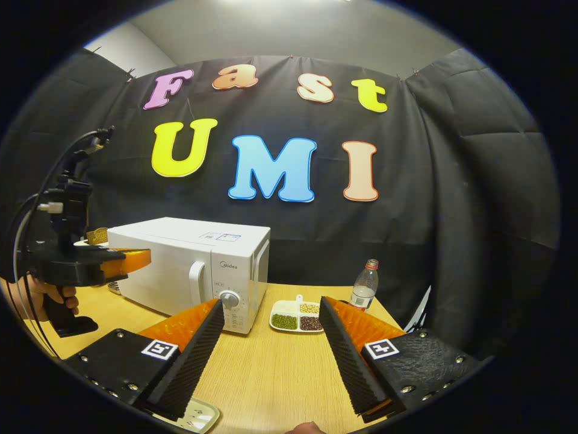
Pixel (x=267, y=146) is farther from the camera than pixel (x=136, y=288) by 395 millimeters.
In camera coordinates, pixel (x=267, y=293) has a depth of 607 millimeters.
In camera coordinates, pixel (x=271, y=84) has a depth of 736 millimeters.
Pixel (x=256, y=194) sits 762 millimeters from the camera.
The photo places pixel (x=422, y=235) at a depth of 732 millimeters.
Measured from the camera, pixel (x=205, y=122) is 727 millimeters away.
